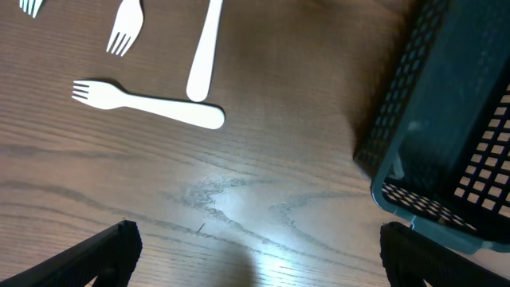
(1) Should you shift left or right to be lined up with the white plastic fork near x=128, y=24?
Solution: Left.
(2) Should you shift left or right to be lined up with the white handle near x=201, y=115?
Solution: Left.
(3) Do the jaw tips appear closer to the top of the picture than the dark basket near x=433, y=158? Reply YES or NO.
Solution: NO.
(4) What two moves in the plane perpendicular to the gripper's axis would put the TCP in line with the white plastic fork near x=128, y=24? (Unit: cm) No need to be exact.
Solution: 13 cm to the left; 7 cm up.
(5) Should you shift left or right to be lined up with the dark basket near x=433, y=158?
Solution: Right.
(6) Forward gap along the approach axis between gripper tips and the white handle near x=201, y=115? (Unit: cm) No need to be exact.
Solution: 18 cm.
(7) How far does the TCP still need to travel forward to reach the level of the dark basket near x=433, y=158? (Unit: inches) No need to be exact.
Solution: 7 in.
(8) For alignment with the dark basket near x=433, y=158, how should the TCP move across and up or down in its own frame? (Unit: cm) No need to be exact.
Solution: 19 cm to the right; 6 cm down.
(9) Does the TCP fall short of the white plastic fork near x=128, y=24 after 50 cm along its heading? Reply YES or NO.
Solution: NO.
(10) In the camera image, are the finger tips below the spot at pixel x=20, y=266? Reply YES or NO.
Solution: NO.
